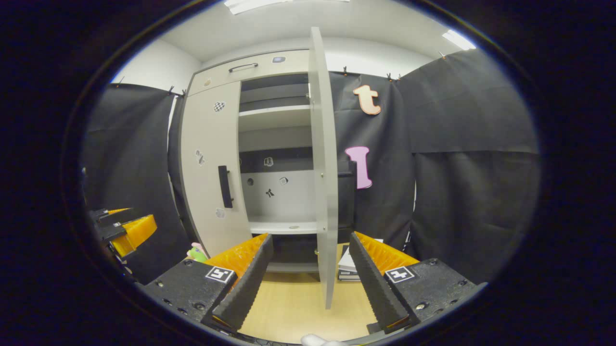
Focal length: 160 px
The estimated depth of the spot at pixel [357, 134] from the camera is 96.6 cm.
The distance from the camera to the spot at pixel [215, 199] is 44.9 cm.
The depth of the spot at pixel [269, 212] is 81.5 cm.
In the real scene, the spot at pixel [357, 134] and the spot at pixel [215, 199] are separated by 92.0 cm, point to point.
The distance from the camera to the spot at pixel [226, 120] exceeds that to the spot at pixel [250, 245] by 29.7 cm.
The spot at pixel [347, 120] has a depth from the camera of 95.4 cm.
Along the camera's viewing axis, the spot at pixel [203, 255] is 58.2 cm out.
